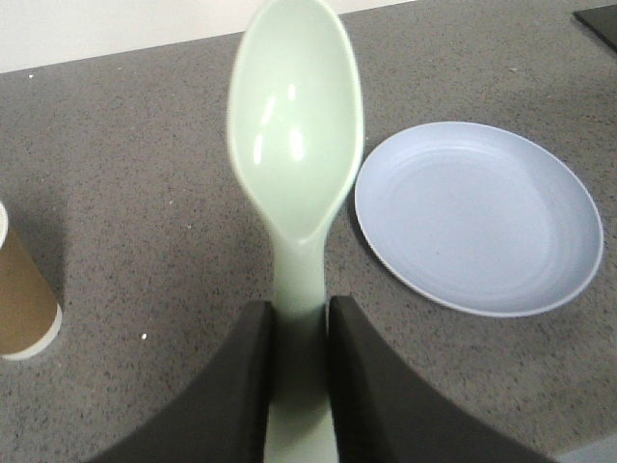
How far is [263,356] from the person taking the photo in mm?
92

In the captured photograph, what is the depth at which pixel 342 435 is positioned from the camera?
0.319 feet

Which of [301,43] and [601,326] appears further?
[601,326]

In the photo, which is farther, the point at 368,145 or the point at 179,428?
the point at 368,145

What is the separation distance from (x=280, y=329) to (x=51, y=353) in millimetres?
351

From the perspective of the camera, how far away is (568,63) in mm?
623

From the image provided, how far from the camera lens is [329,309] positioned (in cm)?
10.9

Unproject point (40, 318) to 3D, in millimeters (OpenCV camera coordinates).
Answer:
(-198, 83, 368)

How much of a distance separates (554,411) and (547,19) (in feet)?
1.816

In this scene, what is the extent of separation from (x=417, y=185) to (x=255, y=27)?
1.268 feet

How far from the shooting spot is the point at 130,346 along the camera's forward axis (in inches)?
15.39

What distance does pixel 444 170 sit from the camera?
497 mm

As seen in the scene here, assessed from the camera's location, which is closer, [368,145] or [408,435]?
[408,435]

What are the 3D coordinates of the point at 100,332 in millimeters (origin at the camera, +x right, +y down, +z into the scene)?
(-165, 101, 399)

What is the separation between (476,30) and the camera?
66.8 centimetres

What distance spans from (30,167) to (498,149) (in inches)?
19.47

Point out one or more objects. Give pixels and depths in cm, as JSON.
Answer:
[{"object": "mint-green spoon", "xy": [294, 145], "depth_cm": 11.7}, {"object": "brown cup", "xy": [19, 290], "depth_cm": 33.4}, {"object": "pale blue plate", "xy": [477, 217], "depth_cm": 46.1}]

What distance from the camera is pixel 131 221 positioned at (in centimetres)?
46.8
